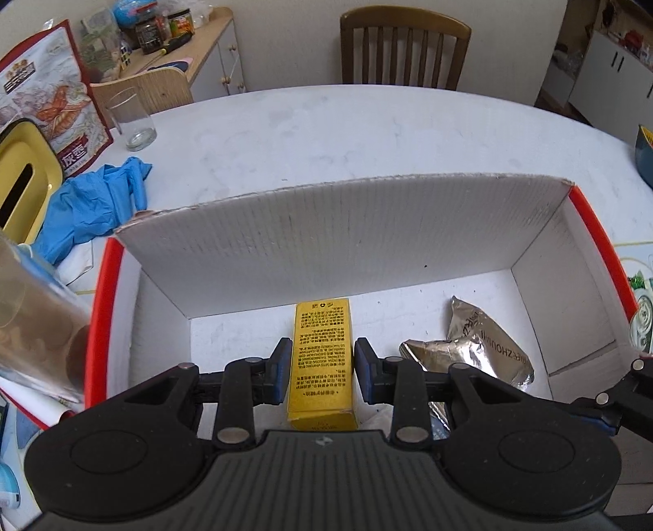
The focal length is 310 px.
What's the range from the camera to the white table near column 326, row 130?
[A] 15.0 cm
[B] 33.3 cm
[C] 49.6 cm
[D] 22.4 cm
B
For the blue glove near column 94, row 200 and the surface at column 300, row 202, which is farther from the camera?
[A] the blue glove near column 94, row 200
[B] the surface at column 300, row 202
A
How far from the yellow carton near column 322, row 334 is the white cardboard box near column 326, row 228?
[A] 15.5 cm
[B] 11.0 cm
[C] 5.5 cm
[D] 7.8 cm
C
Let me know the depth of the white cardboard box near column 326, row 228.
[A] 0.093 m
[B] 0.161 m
B
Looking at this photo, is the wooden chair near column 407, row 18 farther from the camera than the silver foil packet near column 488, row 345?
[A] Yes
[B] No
A
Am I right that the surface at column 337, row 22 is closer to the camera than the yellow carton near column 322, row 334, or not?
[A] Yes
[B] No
B
